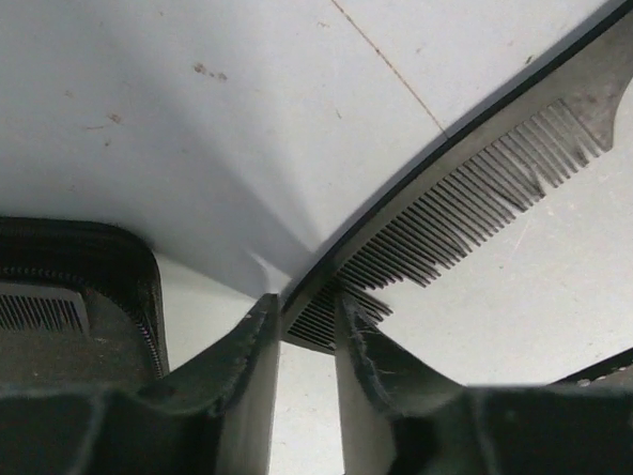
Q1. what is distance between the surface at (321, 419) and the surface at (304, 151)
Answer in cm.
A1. 13.7 cm

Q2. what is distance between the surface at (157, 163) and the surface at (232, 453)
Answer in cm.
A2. 8.4 cm

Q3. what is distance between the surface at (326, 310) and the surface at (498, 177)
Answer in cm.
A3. 6.9 cm

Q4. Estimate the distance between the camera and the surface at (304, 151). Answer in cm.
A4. 11.9 cm

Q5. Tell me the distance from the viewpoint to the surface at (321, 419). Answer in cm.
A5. 20.7 cm

